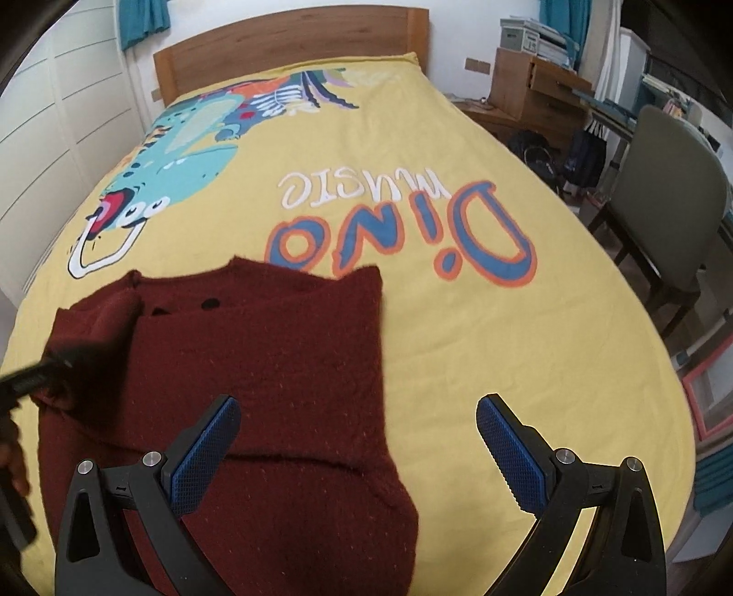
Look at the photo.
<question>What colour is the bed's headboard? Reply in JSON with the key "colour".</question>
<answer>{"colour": "brown"}</answer>
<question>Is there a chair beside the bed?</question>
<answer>Yes, there is a chair to the right of the bed.</answer>
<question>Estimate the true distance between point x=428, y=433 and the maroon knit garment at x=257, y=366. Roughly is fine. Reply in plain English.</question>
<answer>approx 157 mm</answer>
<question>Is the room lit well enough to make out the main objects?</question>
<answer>Yes, the light is bright enough to see the main objects clearly.</answer>
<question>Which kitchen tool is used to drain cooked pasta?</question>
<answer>A colander</answer>
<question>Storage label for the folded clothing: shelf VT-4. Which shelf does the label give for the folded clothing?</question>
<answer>The label gives shelf VT-4.</answer>
